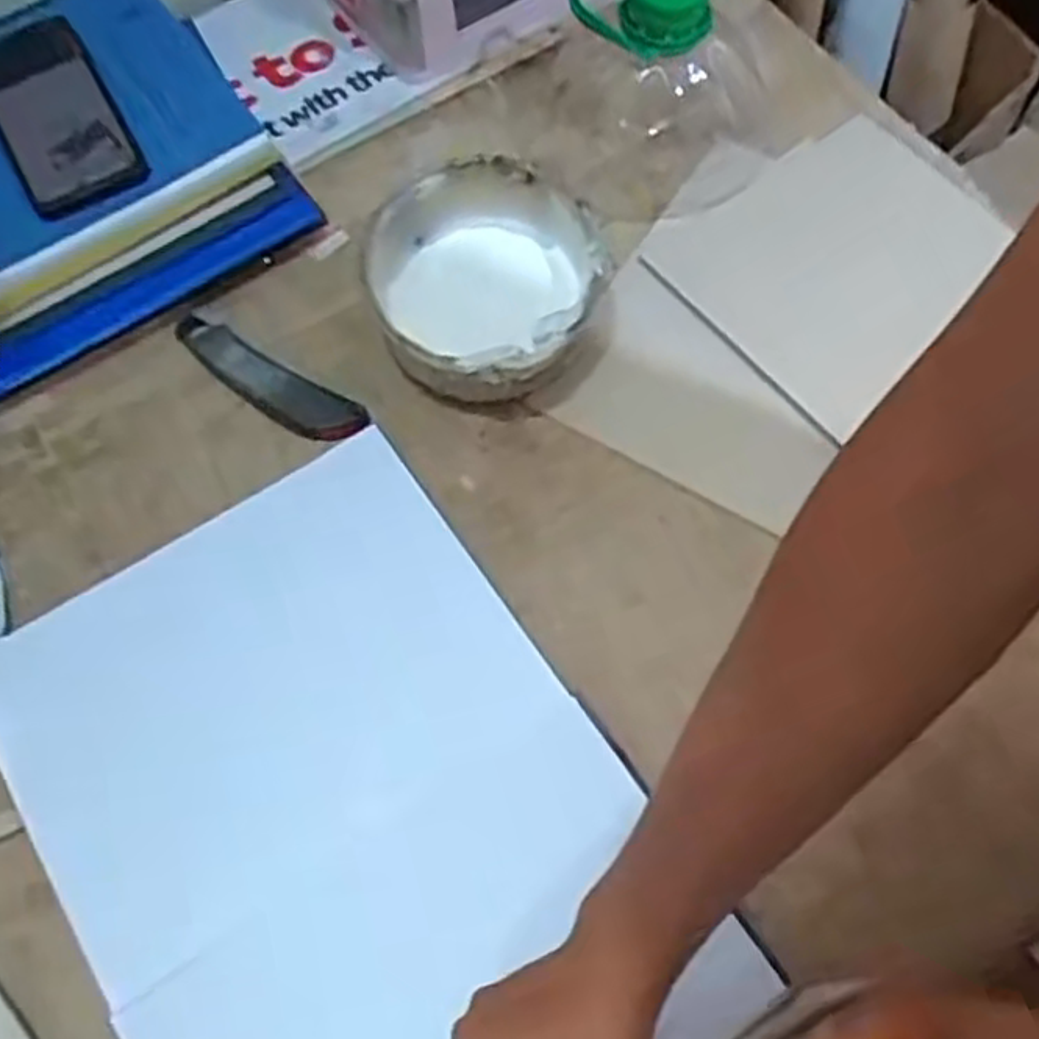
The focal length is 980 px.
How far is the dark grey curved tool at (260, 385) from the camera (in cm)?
63.0
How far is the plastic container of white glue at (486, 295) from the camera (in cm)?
61.3
